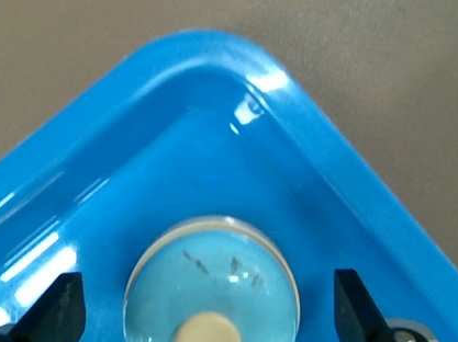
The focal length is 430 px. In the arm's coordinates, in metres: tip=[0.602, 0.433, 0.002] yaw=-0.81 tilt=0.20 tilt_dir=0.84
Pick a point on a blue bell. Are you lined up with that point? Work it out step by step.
Blue bell: pixel (211, 303)
Where the gripper would land: (208, 278)
Error right in the picture ≈ 0.003 m
Error up in the picture ≈ 0.000 m
Picture right, in the arm's axes = (cos(yaw), sin(yaw)) = (cos(-0.81), sin(-0.81)) = (0.689, -0.724)
Picture up, in the arm's axes = (-sin(yaw), cos(yaw)) = (0.724, 0.689)
Move = error right × picture right + error up × picture up = 0.003 × (0.689, -0.724) + 0.000 × (0.724, 0.689) = (0.002, -0.002) m
New position = tip + move = (0.602, 0.433) + (0.002, -0.002) = (0.604, 0.431) m
Length of the move = √(0.002² + (-0.002)²) = 0.003 m
Lined up (within 0.02 m)? 0.003 < 0.02, so yes
